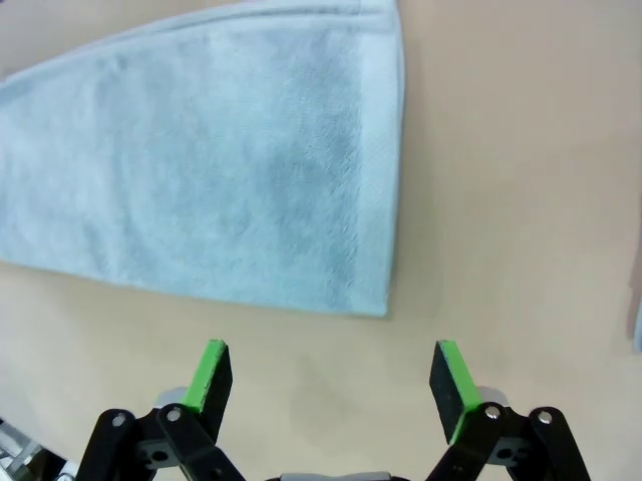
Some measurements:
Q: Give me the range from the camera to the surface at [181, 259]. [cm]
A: 22.4
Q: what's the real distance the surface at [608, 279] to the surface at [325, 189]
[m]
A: 0.188
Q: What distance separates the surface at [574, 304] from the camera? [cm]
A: 19.0
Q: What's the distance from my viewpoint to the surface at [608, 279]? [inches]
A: 7.1
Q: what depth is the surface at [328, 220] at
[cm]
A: 19.9
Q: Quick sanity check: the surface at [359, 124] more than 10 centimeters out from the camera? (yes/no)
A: yes
